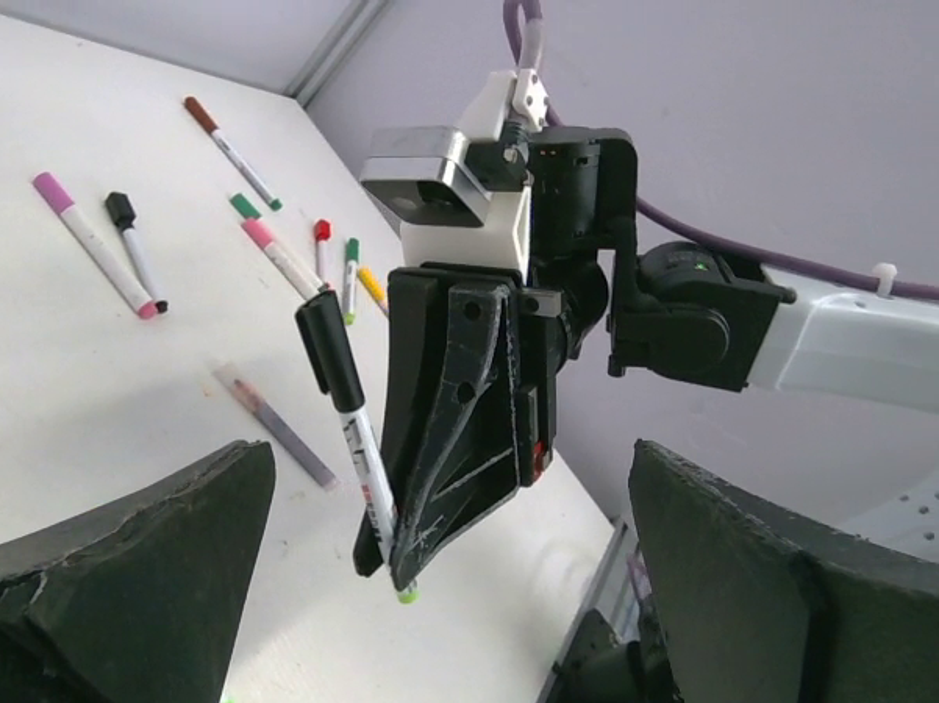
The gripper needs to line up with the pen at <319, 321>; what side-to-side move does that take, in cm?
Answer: Left: 4.1 cm.
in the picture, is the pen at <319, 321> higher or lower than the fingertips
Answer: Higher.
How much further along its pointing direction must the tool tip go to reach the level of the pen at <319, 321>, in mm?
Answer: 56 mm.
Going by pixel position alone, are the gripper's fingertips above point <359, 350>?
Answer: No.
